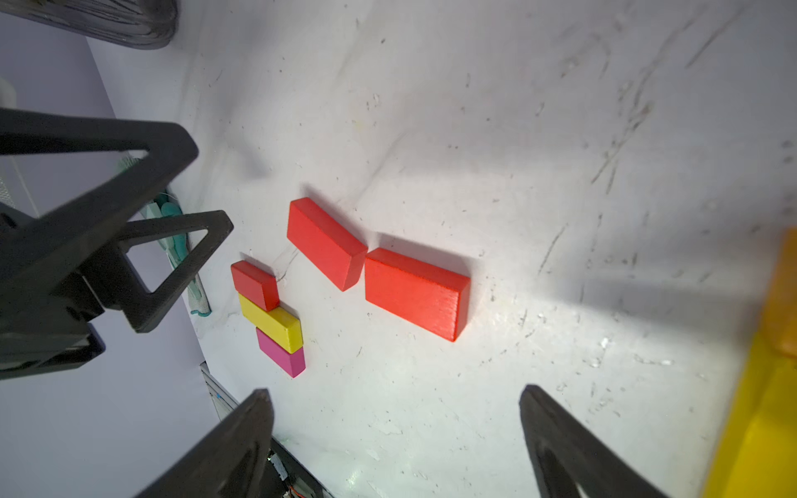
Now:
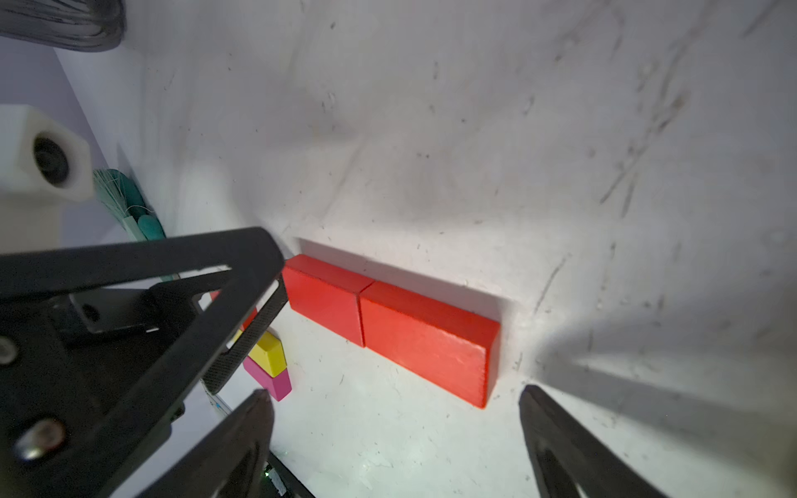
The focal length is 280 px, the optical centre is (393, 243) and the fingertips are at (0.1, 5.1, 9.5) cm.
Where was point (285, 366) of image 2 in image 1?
[301, 344]
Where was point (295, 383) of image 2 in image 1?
[309, 361]
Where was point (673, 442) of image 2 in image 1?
[643, 374]
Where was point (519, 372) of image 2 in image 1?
[523, 327]
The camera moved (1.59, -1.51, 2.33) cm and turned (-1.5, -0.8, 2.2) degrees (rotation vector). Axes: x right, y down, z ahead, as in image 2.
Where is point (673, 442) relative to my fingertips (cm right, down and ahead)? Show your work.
Match in image 1: (643, 374)
Lens distortion: small
Without the rotation = (643, 374) rotated by (1.5, 0.8, -2.2) degrees = (652, 357)
Shift in y = 357 - 442 = -85 px
Pixels from centre = 357 - 243 = 114 px
Depth = (focal length * move down - pixels from centre * move ahead) / shift = (280 * (-1.51) - 114 * 2.33) / (-85) = (-422.8 - 265.62) / (-85) = -688.42 / (-85) = 8.1 cm
Right of the camera ≈ 8.1 cm
Down from the camera ≈ 5.4 cm
From the fingertips = (right, down, depth) - fingertips = (8.1, 5.4, 8.1) - (0.1, 5.1, 9.5) = (8.0, 0.3, -1.4) cm
Between the fingers? no
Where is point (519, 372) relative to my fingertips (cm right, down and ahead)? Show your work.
Match in image 1: (523, 327)
Lens distortion: small
Without the rotation = (523, 327) rotated by (1.5, 0.8, -2.2) degrees = (530, 314)
Shift in y = 314 - 372 = -58 px
Pixels from centre = 314 - 243 = 71 px
Depth = (focal length * move down - pixels from centre * move ahead) / shift = (280 * (-1.51) - 71 * 2.33) / (-58) = (-422.8 - 165.43) / (-58) = -588.23 / (-58) = 10.1 cm
Right of the camera ≈ 4.5 cm
Down from the camera ≈ 4.4 cm
From the fingertips = (right, down, depth) - fingertips = (4.5, 4.4, 10.1) - (0.1, 5.1, 9.5) = (4.4, -0.7, 0.6) cm
Between the fingers? maybe
